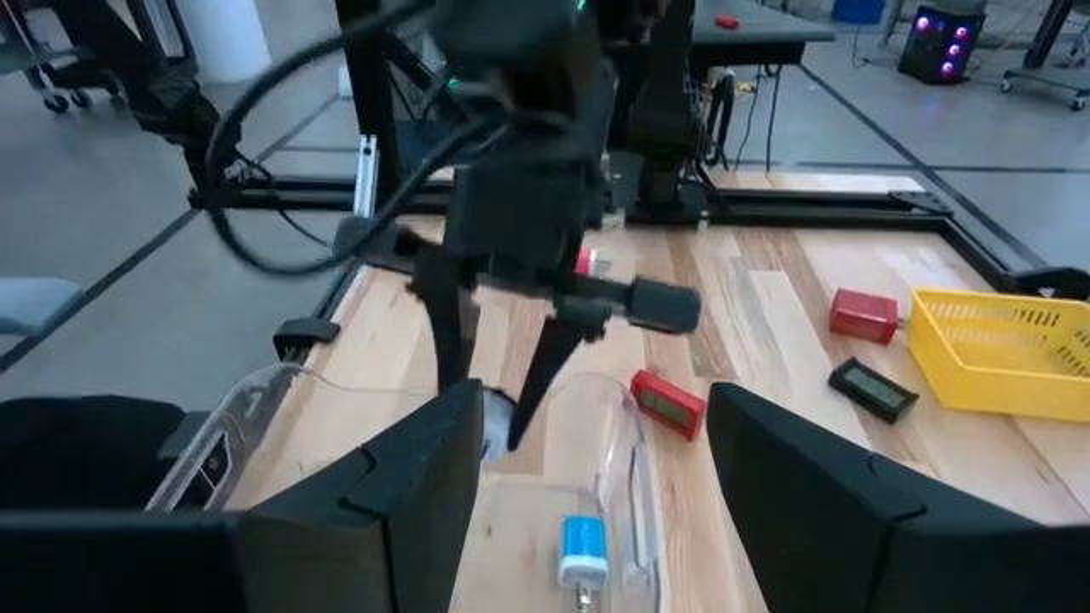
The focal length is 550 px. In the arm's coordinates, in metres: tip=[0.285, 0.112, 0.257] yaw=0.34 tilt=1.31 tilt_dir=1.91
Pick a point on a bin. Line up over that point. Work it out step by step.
Bin: pixel (586, 424)
Where the gripper would land: below the picture
Offset right in the picture ≈ 0.024 m
Offset up in the picture ≈ 0.242 m
Picture right, in the arm's axes = (cos(yaw), sin(yaw)) = (cos(0.34), sin(0.34)) = (0.943, 0.333)
Picture up, in the arm's axes = (-sin(yaw), cos(yaw)) = (-0.333, 0.943)
Move = offset right * picture right + offset up * picture up = 0.024 * (0.943, 0.333) + 0.242 * (-0.333, 0.943) = (-0.058, 0.236) m
Target = tip + move = (0.285, 0.112) + (-0.058, 0.236) = (0.227, 0.348) m
Distance to move = sqrt((-0.058)^2 + 0.236^2) = 0.243 m
Lined up before the move (within 0.02 m)? 0.243 >= 0.02, so no
